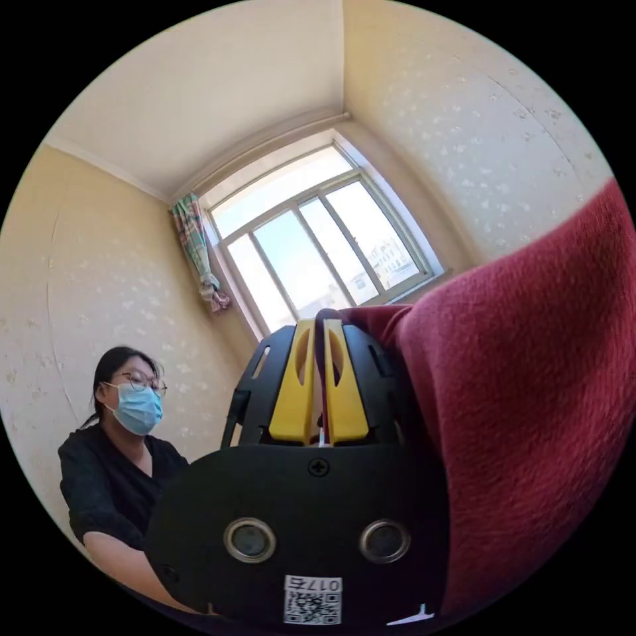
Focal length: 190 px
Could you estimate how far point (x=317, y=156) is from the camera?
~1.69 m.
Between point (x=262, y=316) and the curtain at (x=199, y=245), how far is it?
~0.95 m.
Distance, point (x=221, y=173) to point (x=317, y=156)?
~1.15 m.
